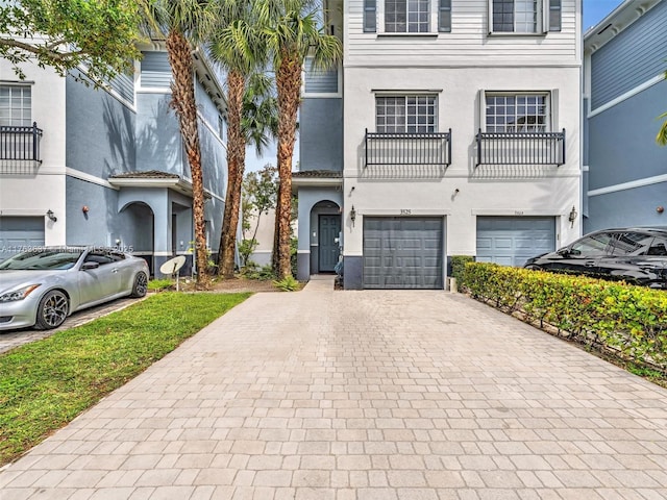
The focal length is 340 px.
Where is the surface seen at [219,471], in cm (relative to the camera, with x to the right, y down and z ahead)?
(-81, 157, 244)

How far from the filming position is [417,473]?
243 cm

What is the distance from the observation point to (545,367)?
4.43 meters

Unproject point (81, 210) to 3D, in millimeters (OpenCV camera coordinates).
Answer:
(-8106, -1259, 11031)

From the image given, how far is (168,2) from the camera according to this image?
9.52 metres

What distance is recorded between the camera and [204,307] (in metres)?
8.20

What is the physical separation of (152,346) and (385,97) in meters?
9.45

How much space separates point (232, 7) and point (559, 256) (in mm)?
11593

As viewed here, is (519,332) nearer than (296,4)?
Yes

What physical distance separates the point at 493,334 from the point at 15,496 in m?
6.02

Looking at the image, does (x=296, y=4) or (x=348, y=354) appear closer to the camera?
(x=348, y=354)

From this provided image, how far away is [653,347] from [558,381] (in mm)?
1332

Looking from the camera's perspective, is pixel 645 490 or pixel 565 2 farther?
pixel 565 2

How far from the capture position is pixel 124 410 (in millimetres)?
3303

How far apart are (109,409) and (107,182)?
37.5 feet

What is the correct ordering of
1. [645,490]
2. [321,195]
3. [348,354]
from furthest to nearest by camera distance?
[321,195] → [348,354] → [645,490]

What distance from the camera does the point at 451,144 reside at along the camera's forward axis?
10477 mm

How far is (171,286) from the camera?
11.7 m

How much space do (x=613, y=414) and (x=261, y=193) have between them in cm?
2065

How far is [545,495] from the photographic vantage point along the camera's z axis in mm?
2225

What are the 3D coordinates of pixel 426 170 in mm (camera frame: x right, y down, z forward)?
(2876, -2459, 10562)

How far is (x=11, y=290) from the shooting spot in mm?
5715

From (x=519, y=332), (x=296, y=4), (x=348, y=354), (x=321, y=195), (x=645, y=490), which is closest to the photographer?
(x=645, y=490)
